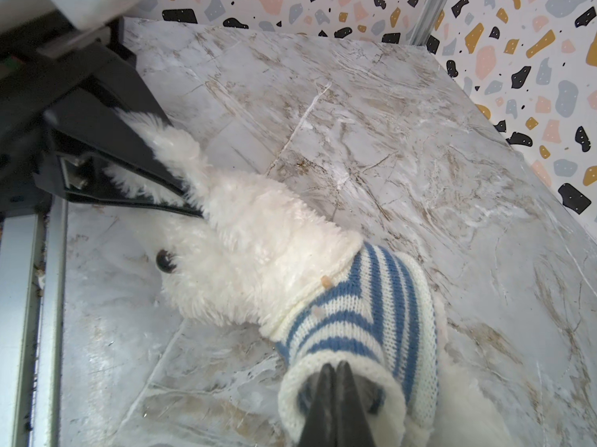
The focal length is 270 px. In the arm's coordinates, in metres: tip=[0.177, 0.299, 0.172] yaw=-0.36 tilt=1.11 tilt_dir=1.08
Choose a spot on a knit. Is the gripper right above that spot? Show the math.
Knit: at (367, 323)
Where the gripper would land: (282, 409)
Error right in the image ≈ 0.018 m
Error up in the image ≈ 0.021 m
Image right, in the arm's axes = (cos(yaw), sin(yaw)) = (cos(-0.36), sin(-0.36)) = (0.936, -0.352)
Image up, in the arm's axes = (-sin(yaw), cos(yaw)) = (0.352, 0.936)
Move = error right * image right + error up * image up = 0.018 * (0.936, -0.352) + 0.021 * (0.352, 0.936) = (0.024, 0.013) m
Goal = tip + move = (0.177, 0.299) + (0.024, 0.013) = (0.201, 0.312) m
Length of the move = sqrt(0.024^2 + 0.013^2) = 0.027 m
Lined up (within 0.02 m)? 0.027 >= 0.02, so no
